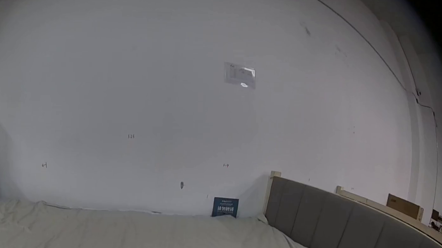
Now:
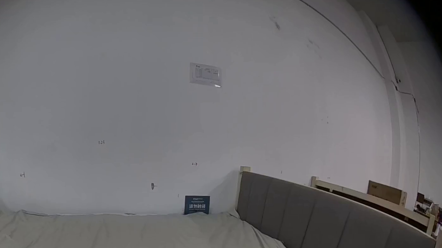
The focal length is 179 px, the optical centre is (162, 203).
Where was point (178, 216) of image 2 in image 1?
[206, 218]
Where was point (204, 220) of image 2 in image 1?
[234, 223]
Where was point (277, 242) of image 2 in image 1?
out of view
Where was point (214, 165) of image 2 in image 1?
[245, 168]
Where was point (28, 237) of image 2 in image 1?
[49, 230]
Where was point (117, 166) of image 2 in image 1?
[146, 162]
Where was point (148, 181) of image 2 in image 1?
[177, 179]
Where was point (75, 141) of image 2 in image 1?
[103, 134]
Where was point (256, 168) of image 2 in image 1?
[286, 174]
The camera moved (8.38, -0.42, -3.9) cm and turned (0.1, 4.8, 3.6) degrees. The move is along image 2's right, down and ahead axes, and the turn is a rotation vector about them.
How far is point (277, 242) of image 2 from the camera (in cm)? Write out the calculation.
In image 1: out of view, so can't triangulate
Depth ≈ 67.2 cm
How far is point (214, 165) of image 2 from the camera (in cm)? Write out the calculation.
In image 1: (245, 168)
Lens distortion: too large to triangulate
Depth ≈ 117.5 cm
